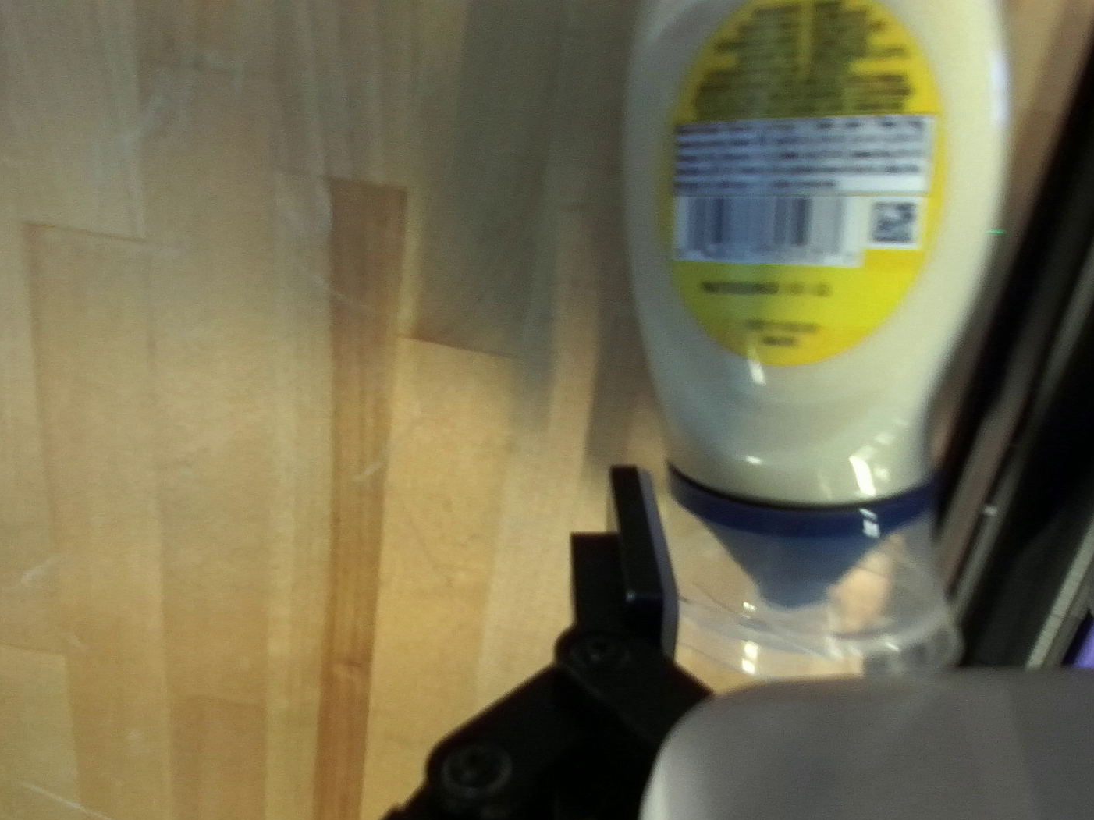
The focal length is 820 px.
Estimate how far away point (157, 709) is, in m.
0.231
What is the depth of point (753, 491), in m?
0.151
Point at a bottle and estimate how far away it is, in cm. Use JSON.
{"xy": [821, 127], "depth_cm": 12.5}
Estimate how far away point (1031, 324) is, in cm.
17.2
